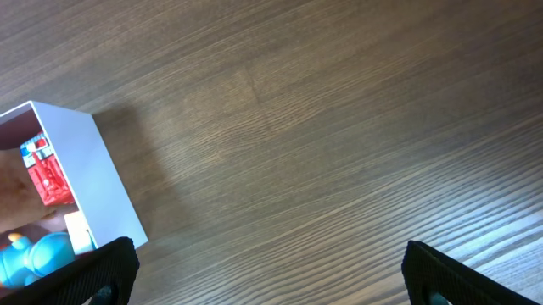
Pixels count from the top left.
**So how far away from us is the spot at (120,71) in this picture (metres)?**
About 0.374 metres.

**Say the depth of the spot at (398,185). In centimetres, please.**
It's about 35.1 centimetres away.

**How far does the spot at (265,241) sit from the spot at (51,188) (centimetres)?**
They're about 25.4 centimetres apart.

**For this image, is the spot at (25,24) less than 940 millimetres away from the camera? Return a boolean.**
True

